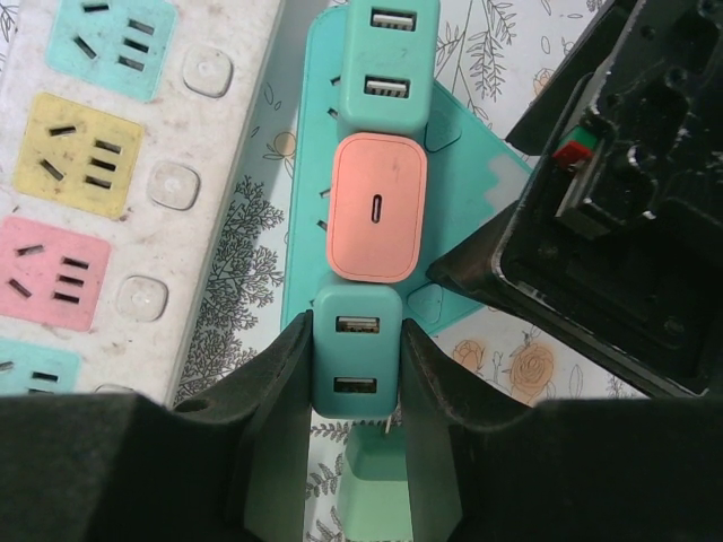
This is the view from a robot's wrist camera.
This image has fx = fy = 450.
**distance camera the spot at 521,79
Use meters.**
0.216

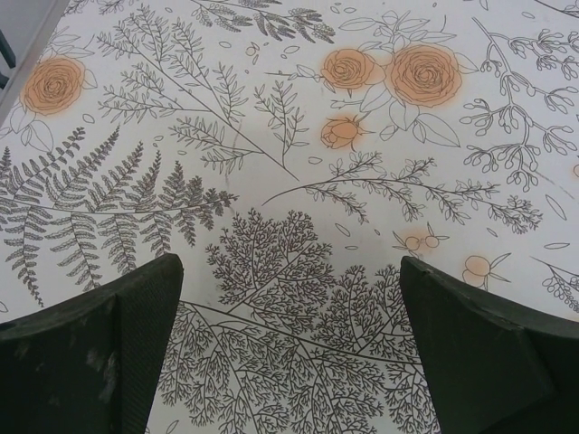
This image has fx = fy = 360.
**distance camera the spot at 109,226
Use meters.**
0.187

